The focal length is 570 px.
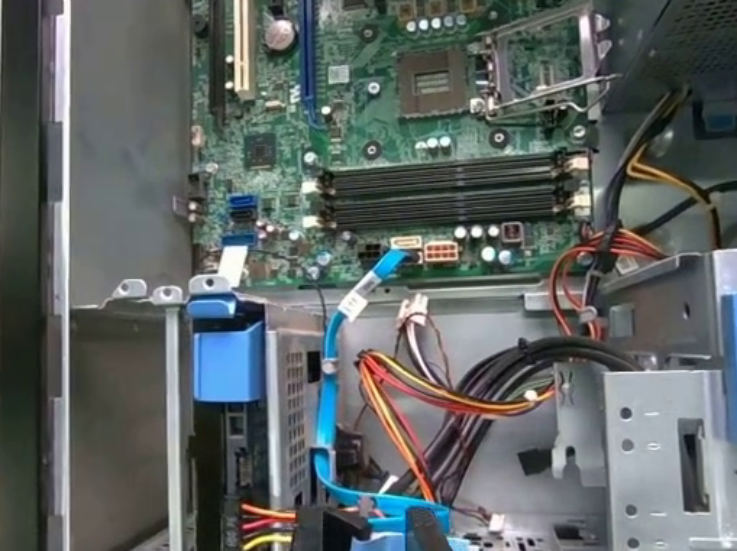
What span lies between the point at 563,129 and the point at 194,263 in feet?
0.784

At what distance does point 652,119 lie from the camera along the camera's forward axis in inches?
12.74

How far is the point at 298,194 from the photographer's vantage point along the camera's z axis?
0.364 m

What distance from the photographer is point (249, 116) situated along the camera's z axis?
14.74 inches

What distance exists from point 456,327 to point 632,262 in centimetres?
10.3

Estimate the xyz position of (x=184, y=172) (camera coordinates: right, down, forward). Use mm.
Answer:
(-120, -67, 371)

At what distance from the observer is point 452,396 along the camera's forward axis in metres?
0.272

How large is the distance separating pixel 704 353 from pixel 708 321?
0.012 m

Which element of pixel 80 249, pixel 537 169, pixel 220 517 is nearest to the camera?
pixel 220 517

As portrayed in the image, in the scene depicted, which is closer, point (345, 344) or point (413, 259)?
point (413, 259)

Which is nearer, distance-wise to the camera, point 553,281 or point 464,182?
point 553,281

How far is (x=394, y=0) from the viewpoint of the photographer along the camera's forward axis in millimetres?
368

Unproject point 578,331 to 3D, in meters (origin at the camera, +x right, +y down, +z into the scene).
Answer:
(0.112, 0.031, 0.312)

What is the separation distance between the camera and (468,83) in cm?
35.3

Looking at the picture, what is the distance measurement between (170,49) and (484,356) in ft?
0.906

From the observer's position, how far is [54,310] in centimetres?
21.4

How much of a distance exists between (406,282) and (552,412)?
0.115 m

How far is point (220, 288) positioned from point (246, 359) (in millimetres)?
28

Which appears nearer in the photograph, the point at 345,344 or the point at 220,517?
the point at 220,517

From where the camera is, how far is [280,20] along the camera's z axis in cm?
37.1

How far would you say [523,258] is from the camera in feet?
1.108

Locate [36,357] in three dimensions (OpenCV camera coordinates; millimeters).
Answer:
(-126, 31, 207)

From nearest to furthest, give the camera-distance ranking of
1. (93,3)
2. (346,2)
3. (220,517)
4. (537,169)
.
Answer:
(220,517)
(93,3)
(537,169)
(346,2)
